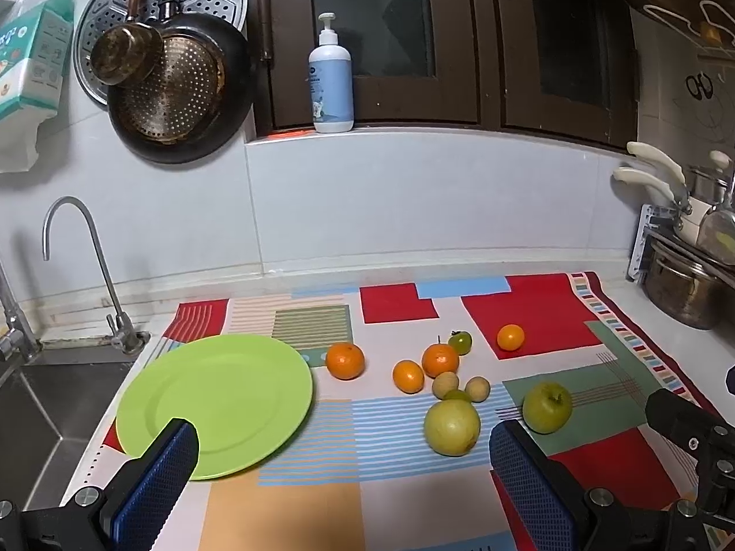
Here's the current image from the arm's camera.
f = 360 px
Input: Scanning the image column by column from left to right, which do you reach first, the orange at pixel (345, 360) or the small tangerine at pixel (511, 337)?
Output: the orange
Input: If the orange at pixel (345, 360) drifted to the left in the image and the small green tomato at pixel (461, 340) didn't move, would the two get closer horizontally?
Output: no
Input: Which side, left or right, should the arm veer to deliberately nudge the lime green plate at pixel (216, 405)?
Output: left
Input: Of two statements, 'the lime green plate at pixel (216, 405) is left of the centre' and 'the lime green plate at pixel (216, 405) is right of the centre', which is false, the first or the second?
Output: the second
